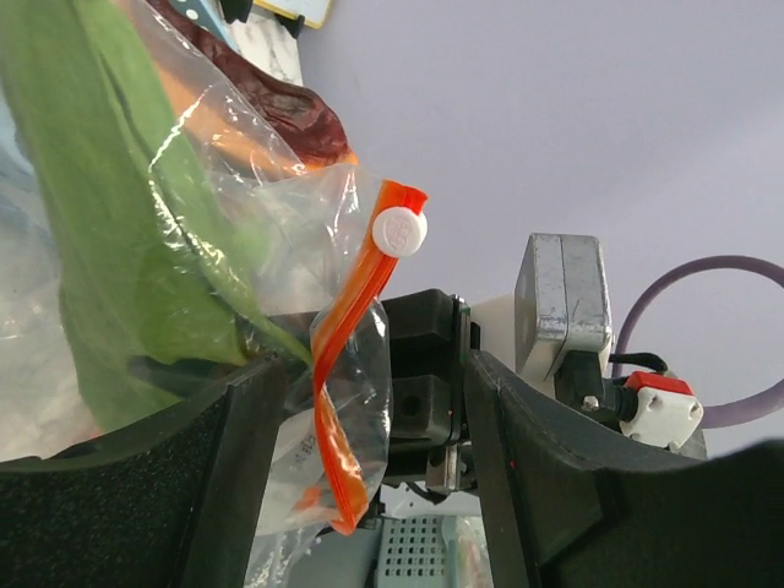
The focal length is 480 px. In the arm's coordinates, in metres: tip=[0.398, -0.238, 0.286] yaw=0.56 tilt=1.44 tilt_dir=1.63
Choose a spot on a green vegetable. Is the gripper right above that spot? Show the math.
Green vegetable: pixel (156, 282)
Where the gripper would land: (219, 363)
Gap right in the image ~ -0.027 m
Gap up in the image ~ 0.023 m
Image right, in the arm's axes = (cos(yaw), sin(yaw)) = (cos(0.56), sin(0.56)) = (0.847, 0.531)
Image up, in the arm's axes = (-sin(yaw), cos(yaw)) = (-0.531, 0.847)
Move = gap right * image right + gap up * image up = -0.027 * (0.847, 0.531) + 0.023 * (-0.531, 0.847) = (-0.035, 0.005) m
Target = tip + move = (0.398, -0.238) + (-0.035, 0.005) = (0.363, -0.233) m
Length of the move = sqrt((-0.035)**2 + 0.005**2) = 0.035 m
Lined up (within 0.02 m)? 0.035 >= 0.02, so no
